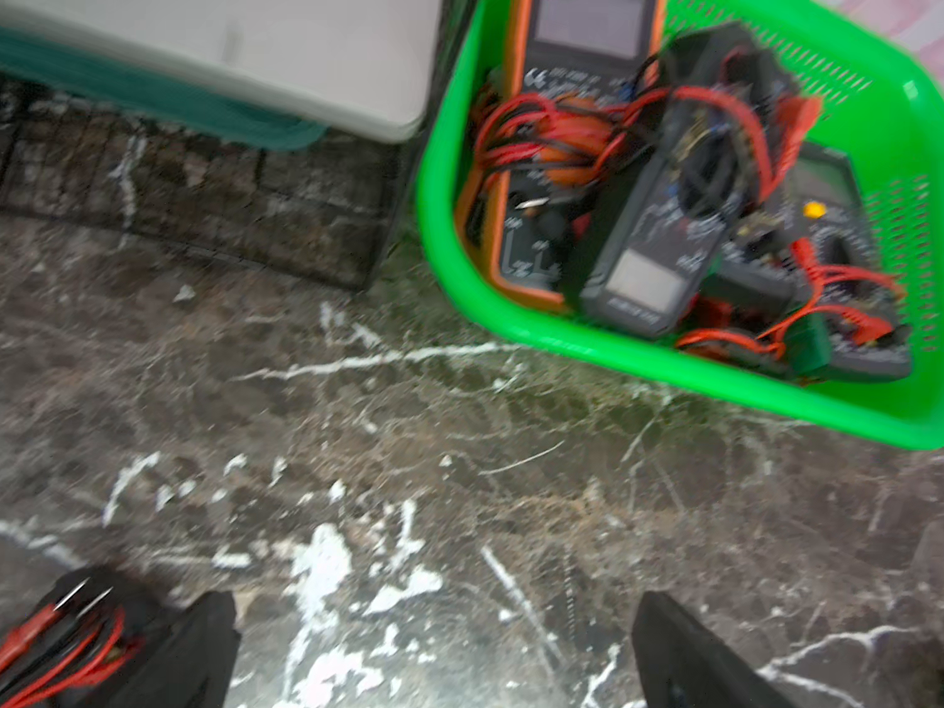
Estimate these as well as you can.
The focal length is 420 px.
(1) The dark multimeter at (826, 354), left of the hand or right of it?
Solution: right
(2) how far in front of the tool tip is the orange multimeter at (579, 45), along the approach
In cm, please. Just the number.
Solution: 20.2
(3) Compute the distance along the gripper's forward axis from the finger tips to the dark multimeter at (826, 354). In cm, please. Just the number.
Solution: 16.7
(4) The orange multimeter at (579, 45) is the target. How far do I shift sideways and vertically to align (cm)? Just the number. Positive means right and down.
Solution: +7.5, -13.2
